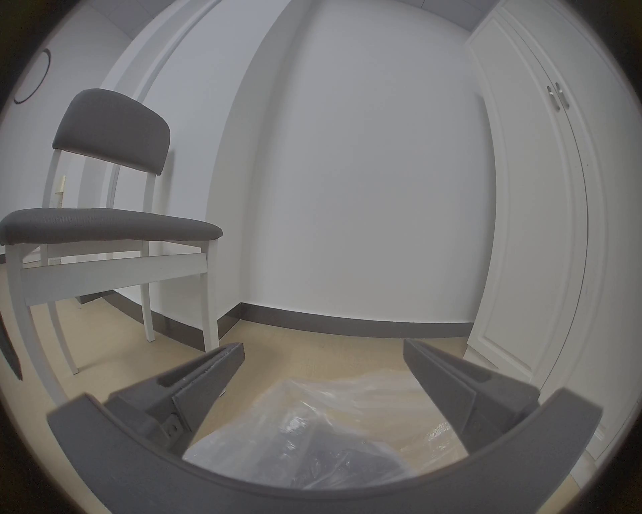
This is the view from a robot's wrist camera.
Which one's further back, pixel 414,387 or pixel 297,222? Comparing how far pixel 414,387 and pixel 297,222 are from the camera, the farther is pixel 297,222.
Pixel 206,162 or pixel 452,135, which one's closer? The nearer to the camera, of pixel 452,135 and pixel 206,162, is pixel 206,162.
So how far away from us is pixel 200,262 in this picture? Pixel 200,262 lies at roughly 28.9 cm from the camera.
Pixel 263,227 — depth? In this image, the depth of pixel 263,227 is roughly 73.8 cm.
Camera distance of pixel 436,221? The camera sees pixel 436,221 at a depth of 72.5 cm.
dist pixel 206,162 to pixel 414,387? Pixel 206,162 and pixel 414,387 are 100.1 cm apart.
what's the real distance pixel 200,262 to pixel 452,135 In the real scene, pixel 200,262 and pixel 452,135 are separated by 121.4 cm, point to point.
